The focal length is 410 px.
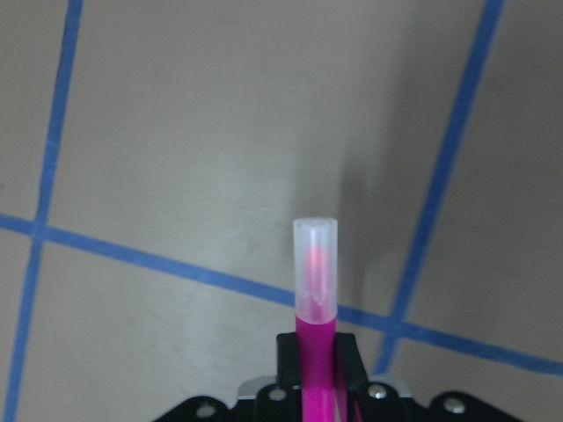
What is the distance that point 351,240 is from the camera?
0.841 ft

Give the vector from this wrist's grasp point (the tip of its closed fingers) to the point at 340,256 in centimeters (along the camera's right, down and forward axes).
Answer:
(2.4, -3.0, 9.8)

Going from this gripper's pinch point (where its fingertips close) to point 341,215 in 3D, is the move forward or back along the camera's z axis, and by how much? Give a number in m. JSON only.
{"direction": "forward", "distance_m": 0.095}

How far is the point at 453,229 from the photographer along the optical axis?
0.814 ft

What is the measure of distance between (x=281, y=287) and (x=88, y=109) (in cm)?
17.0

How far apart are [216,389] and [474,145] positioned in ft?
0.754

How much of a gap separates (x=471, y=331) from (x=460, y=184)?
9.3 cm

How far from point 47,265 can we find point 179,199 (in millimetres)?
107

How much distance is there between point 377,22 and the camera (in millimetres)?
236

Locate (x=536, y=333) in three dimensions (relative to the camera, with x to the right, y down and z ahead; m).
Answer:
(0.156, 0.075, 0.251)

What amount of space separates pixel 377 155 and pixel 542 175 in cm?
9.5

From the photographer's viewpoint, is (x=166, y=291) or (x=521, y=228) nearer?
(x=521, y=228)

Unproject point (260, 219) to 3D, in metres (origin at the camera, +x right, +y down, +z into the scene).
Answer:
(-0.015, 0.004, 0.261)

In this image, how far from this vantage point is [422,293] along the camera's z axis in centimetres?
25.5

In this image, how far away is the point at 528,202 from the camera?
9.48 inches

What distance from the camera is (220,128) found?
25.6 cm

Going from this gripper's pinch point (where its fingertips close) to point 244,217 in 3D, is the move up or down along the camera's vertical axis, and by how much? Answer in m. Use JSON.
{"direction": "up", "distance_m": 0.054}

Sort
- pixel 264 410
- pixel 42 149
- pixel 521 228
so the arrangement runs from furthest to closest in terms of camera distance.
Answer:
1. pixel 42 149
2. pixel 521 228
3. pixel 264 410

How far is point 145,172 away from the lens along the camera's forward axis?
266mm

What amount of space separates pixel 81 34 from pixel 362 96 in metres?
0.181

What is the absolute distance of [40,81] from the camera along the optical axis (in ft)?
0.869

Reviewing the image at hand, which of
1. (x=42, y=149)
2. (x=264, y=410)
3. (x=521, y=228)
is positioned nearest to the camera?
(x=264, y=410)

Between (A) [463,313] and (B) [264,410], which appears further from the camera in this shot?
(A) [463,313]

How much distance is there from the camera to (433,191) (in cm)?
24.6

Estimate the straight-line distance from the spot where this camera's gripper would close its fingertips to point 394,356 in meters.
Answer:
0.124

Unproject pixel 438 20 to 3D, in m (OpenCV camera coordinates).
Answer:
(0.088, -0.110, 0.232)
